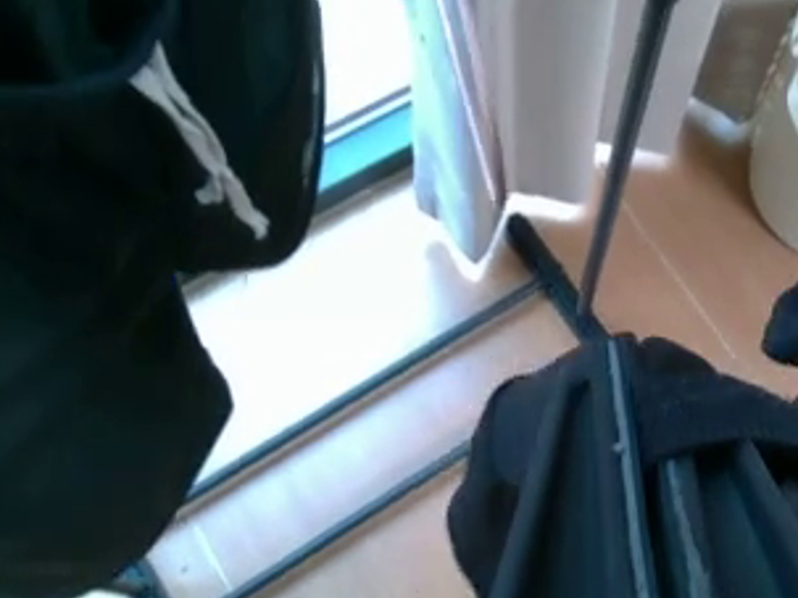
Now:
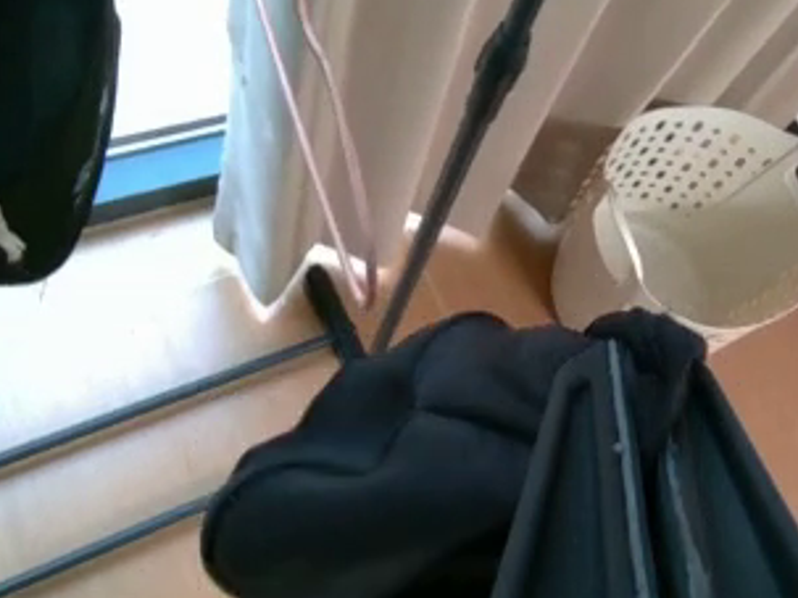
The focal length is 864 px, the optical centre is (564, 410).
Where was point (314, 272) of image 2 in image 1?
[515, 222]
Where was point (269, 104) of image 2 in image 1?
[450, 53]
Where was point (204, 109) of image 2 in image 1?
[387, 84]
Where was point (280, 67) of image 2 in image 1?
[454, 8]
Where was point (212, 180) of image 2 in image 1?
[406, 151]
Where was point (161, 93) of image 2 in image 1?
[348, 78]
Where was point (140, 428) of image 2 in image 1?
[386, 396]
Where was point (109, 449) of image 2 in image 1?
[362, 420]
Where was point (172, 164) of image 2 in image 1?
[369, 144]
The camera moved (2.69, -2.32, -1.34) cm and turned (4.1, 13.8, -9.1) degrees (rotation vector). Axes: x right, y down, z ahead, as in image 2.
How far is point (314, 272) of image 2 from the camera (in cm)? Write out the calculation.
In image 1: (515, 222)
Lens distortion: small
Without the rotation = (515, 222) rotated by (-4.1, -13.8, 9.1) degrees = (329, 257)
Shift in x = 329 - 314 = 15 px
Pixels from centre = 329 - 564 = -235 px
Depth = (focal length * move right - pixels from centre * move ahead) / shift = (864 * 2.69 - (-235) * (-1.34)) / 15 = (2324.16 - 314.9) / 15 = 2009.26 / 15 = 134.0 cm
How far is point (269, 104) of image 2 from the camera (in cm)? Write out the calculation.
In image 1: (450, 53)
Lens distortion: small
Without the rotation = (450, 53) rotated by (-4.1, -13.8, 9.1) degrees = (291, 76)
Shift in y = 76 - 104 = -28 px
Pixels from centre = 76 - 410 = -334 px
Depth = (focal length * move down - pixels from centre * move ahead) / shift = (864 * (-2.32) - (-334) * (-1.34)) / (-28) = (-2004.48 - 447.56) / (-28) = -2452.04 / (-28) = 87.6 cm
